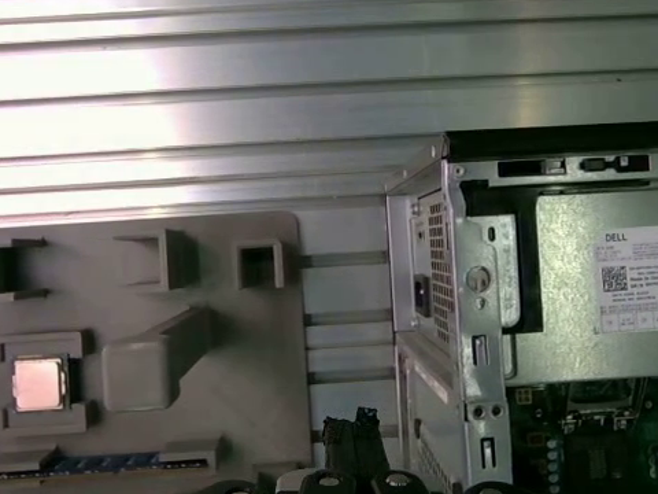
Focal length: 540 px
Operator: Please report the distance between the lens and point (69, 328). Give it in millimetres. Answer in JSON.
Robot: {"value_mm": 364}
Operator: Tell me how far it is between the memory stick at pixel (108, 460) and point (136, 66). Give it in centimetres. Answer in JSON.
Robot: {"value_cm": 26.7}
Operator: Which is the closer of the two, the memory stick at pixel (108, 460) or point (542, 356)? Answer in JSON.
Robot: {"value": "point (542, 356)"}
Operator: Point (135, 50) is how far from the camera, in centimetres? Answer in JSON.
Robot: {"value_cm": 37.3}
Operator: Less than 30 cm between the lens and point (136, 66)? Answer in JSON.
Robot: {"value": false}
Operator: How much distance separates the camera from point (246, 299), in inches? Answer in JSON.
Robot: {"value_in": 14.6}
